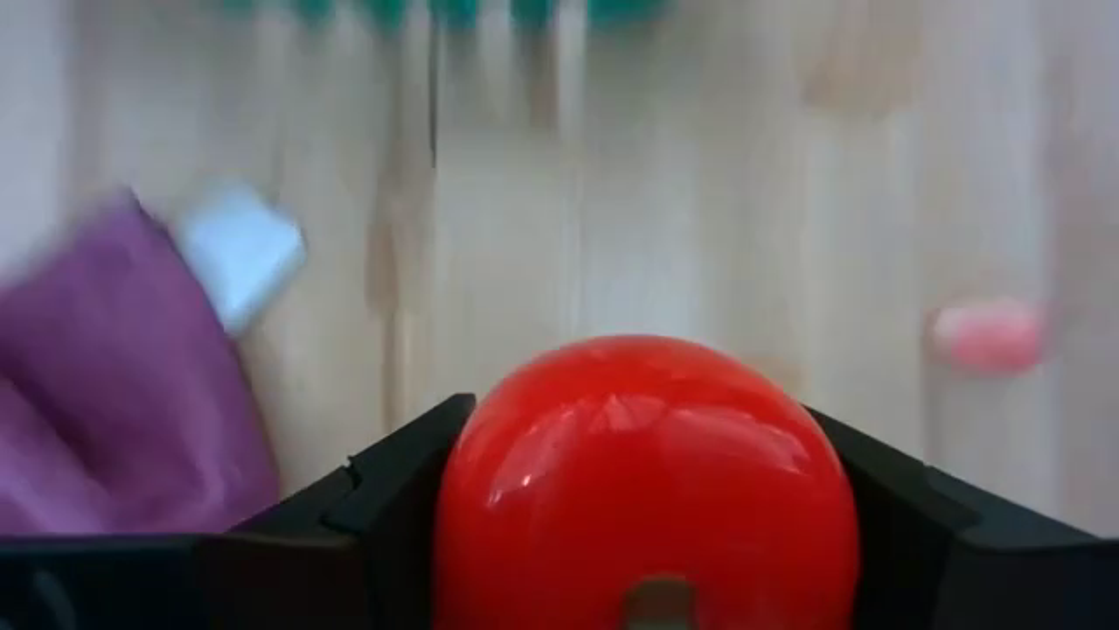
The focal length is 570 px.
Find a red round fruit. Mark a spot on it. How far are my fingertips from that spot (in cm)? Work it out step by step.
Where the fingertips would meet: pixel (616, 419), depth ≈ 11.0 cm
Red round fruit: pixel (647, 471), depth ≈ 6.1 cm
Ahead = object depth - fingertip depth = 6.1 - 11.0 = -4.9 cm
Right of the fingertips ≈ -0.1 cm
Down from the fingertips ≈ -0.3 cm
Total distance = √(ahead² + right² + down²) = √((-4.9)² + (-0.1)² + (-0.3)²) = 4.9 cm
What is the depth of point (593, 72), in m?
0.207
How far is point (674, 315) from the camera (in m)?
0.202
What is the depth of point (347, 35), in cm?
20.4
